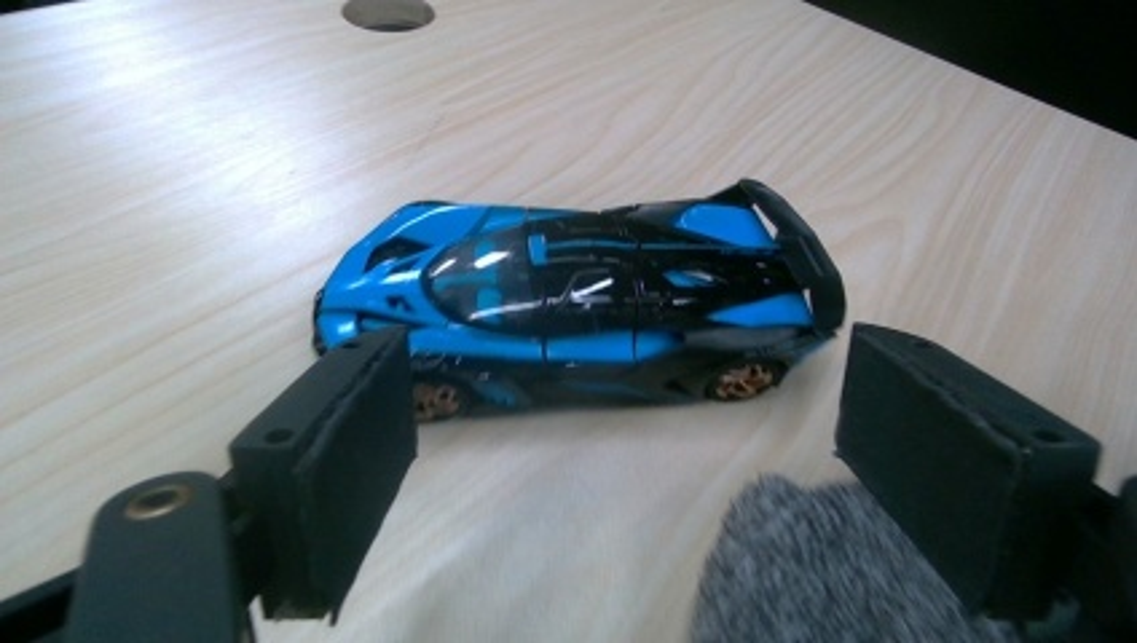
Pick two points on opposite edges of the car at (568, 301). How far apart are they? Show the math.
Physical span ≈ 14.9 cm
Opposite edges: (315, 318), (840, 283)
Span in the image = √((840 - 315)² + (318 - 283)²) = 526 px
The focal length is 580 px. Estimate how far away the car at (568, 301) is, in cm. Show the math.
Depth = focal length · physical span / span in the image = 580 · 14.9 / 526 = 16.4 cm
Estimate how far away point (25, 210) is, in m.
0.193
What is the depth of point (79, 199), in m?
0.199
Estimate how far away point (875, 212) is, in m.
0.250
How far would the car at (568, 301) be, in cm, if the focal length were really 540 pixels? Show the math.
Depth = focal length · physical span / span in the image = 540 · 14.9 / 526 = 15.3 cm
